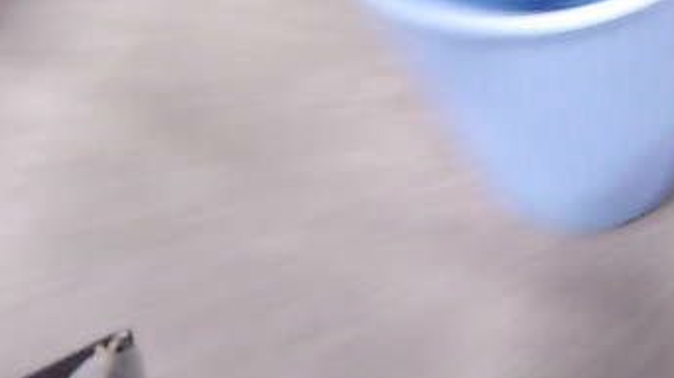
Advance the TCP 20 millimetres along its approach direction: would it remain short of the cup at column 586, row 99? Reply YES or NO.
YES
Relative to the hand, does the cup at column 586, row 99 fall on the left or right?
Right!
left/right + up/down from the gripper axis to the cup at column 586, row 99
Right by 25 millimetres / up by 27 millimetres
